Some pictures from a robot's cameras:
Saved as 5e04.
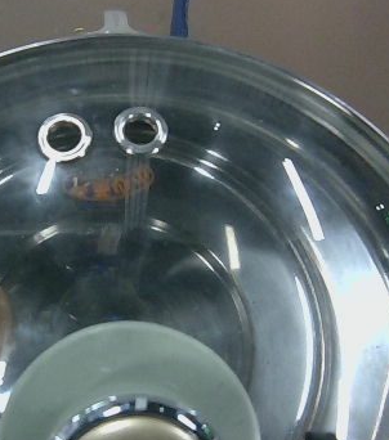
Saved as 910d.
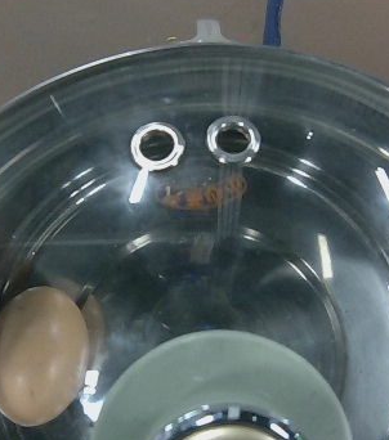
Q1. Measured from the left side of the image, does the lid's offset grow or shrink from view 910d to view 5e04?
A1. shrink

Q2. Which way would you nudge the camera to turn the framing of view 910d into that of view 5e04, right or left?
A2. right

